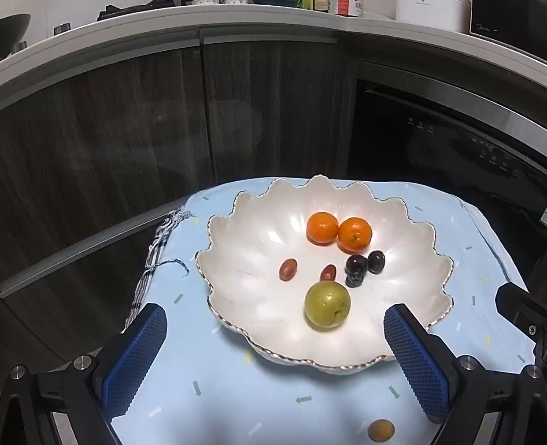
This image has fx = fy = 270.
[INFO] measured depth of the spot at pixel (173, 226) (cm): 40.2
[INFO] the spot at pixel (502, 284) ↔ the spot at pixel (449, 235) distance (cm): 12.9
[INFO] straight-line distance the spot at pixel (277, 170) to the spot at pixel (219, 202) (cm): 27.3
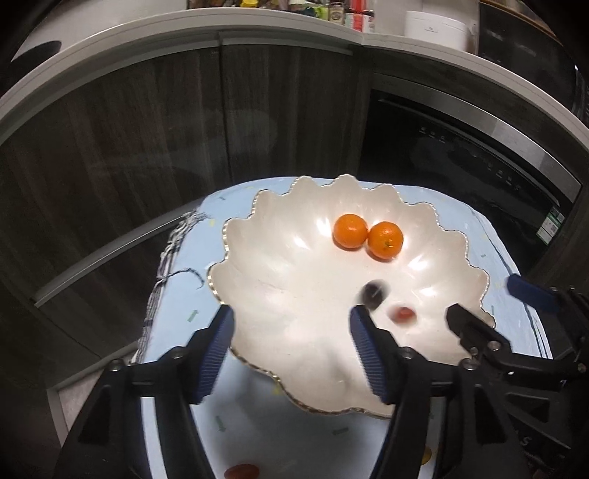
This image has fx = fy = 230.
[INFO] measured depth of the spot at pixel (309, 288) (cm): 24.5
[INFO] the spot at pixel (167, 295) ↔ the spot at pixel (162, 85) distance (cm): 33.0
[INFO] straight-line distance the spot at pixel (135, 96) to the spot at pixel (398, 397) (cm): 44.7
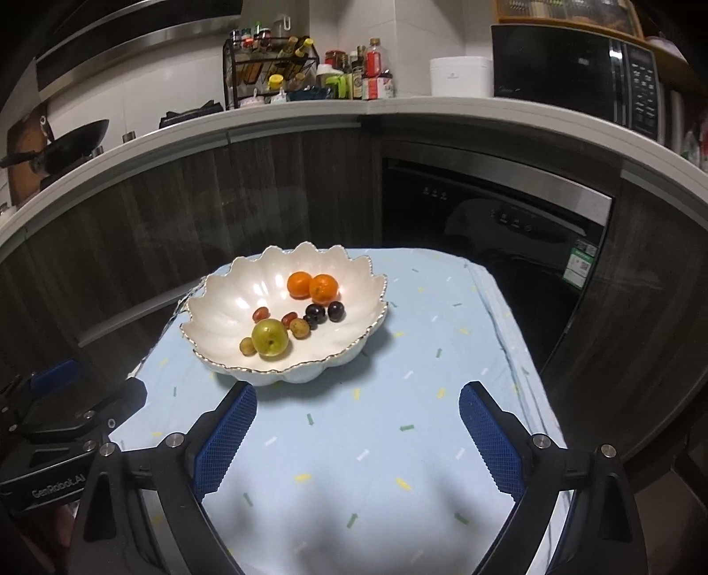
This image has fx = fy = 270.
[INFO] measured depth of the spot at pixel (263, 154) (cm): 55.1
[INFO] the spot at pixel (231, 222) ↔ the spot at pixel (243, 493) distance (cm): 58.9
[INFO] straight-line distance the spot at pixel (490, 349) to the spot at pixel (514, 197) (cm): 30.5
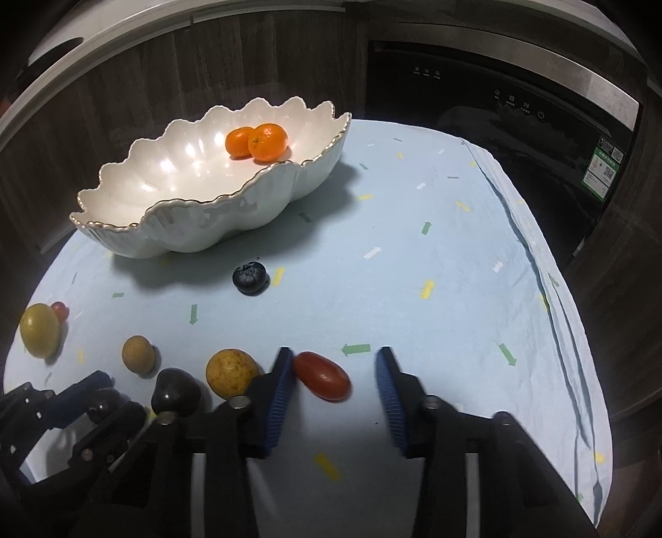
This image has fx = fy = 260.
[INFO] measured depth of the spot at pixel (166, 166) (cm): 25.4
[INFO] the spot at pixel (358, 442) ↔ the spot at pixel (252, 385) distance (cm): 5.5
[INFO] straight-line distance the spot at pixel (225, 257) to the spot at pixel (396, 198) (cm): 15.6
